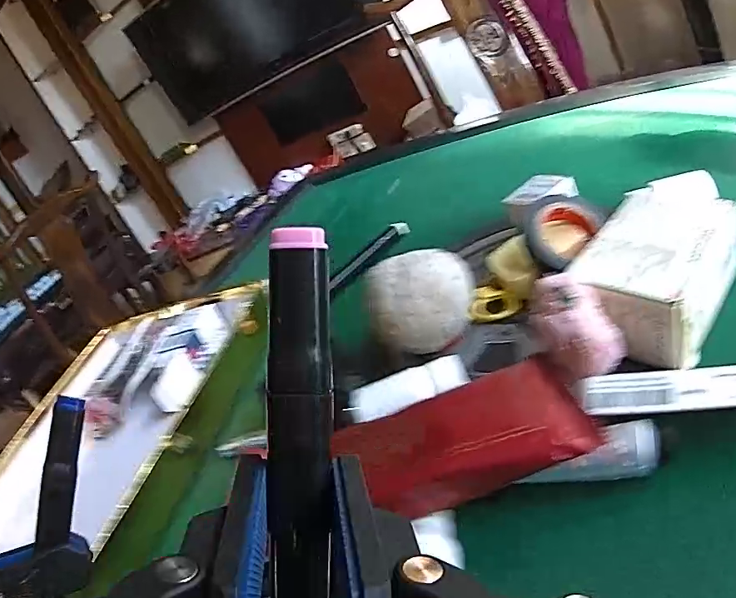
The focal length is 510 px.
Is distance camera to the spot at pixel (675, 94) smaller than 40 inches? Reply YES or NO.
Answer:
YES
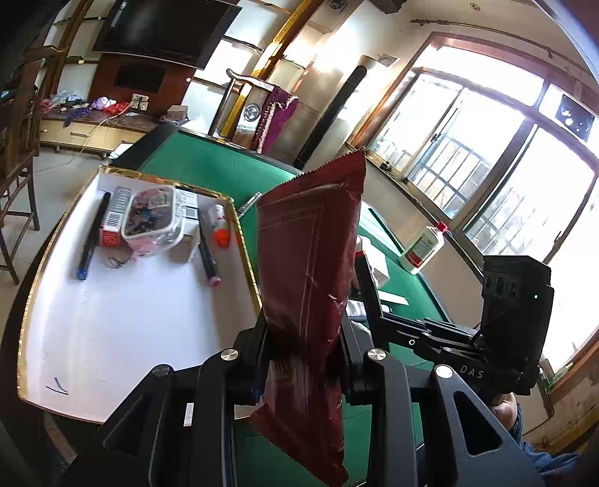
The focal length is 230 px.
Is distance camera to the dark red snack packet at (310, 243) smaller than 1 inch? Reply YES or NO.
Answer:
NO
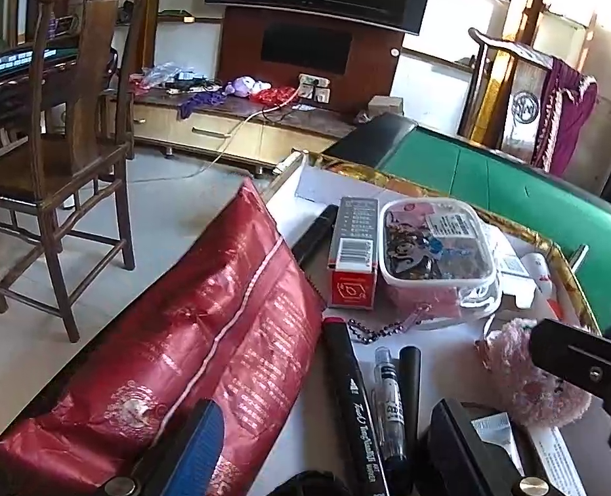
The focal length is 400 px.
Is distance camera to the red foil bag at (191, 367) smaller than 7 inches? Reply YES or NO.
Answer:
YES
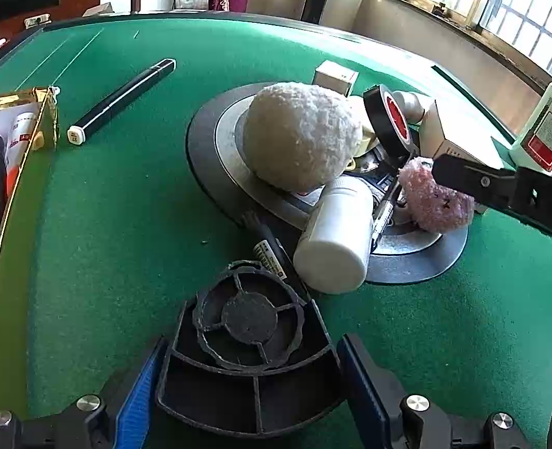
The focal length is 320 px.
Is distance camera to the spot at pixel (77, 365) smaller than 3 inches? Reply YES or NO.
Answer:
NO
